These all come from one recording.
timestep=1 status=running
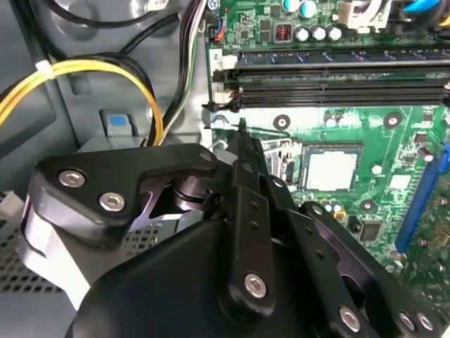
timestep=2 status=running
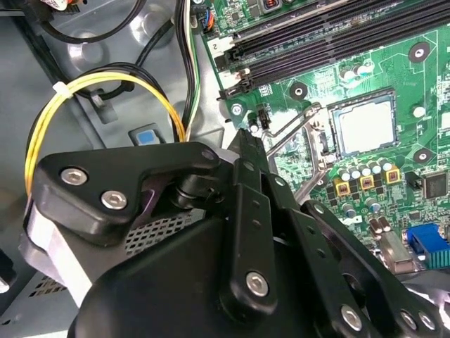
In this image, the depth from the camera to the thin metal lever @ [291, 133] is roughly 201 mm.
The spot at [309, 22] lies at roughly 163 mm from the camera.
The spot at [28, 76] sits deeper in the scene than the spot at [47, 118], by 43 mm.
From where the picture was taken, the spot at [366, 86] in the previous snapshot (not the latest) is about 174 mm away.
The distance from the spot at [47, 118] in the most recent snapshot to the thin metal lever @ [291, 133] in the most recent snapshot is 150 mm.
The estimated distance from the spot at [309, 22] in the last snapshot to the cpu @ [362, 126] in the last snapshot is 77 mm.
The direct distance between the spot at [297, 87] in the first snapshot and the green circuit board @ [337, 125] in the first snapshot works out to 41 mm.
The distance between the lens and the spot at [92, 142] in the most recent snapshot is 222 mm.
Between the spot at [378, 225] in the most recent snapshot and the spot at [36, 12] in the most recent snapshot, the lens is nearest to the spot at [36, 12] in the most recent snapshot.
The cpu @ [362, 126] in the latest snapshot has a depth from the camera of 189 mm.
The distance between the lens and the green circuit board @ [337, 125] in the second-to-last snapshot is 193 mm.
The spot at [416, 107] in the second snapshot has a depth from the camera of 185 mm.
